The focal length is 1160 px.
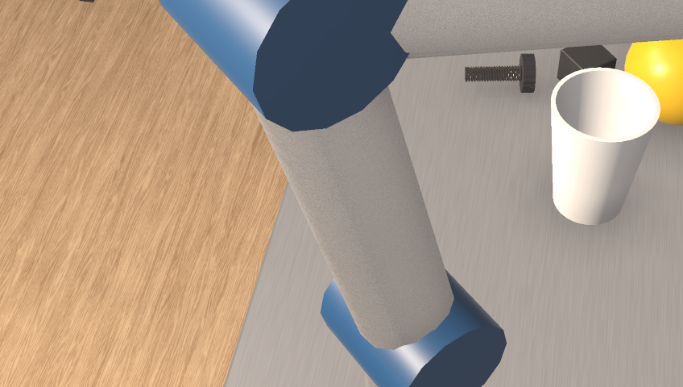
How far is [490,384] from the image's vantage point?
697 mm

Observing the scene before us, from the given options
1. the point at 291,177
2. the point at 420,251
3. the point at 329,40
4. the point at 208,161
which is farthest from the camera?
the point at 208,161

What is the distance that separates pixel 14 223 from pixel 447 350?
1662mm

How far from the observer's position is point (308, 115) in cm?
35.9

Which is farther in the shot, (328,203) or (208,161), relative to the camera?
(208,161)

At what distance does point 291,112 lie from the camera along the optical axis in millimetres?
353

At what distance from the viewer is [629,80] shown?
74.3 centimetres

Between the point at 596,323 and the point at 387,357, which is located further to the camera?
the point at 596,323

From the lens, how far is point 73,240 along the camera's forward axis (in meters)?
2.023

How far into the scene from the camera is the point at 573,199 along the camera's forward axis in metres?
0.761

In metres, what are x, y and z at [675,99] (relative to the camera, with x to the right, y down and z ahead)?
(0.228, -0.064, 0.792)

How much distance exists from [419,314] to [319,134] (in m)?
0.139

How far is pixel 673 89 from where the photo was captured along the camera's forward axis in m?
0.789

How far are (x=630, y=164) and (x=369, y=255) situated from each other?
326 mm

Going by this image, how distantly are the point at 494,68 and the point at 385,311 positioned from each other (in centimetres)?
39.9

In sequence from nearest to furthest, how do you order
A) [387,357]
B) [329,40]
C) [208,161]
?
[329,40] < [387,357] < [208,161]

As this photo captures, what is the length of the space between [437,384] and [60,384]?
4.591 ft

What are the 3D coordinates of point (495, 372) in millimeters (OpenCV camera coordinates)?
(93, 108, 702)

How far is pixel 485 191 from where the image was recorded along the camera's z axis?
800mm

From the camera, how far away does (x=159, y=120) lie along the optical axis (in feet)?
7.269

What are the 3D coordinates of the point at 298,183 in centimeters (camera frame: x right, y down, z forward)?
(-1.6, -0.4, 42.2)

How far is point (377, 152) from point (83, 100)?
1929 mm

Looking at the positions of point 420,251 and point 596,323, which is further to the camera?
point 596,323
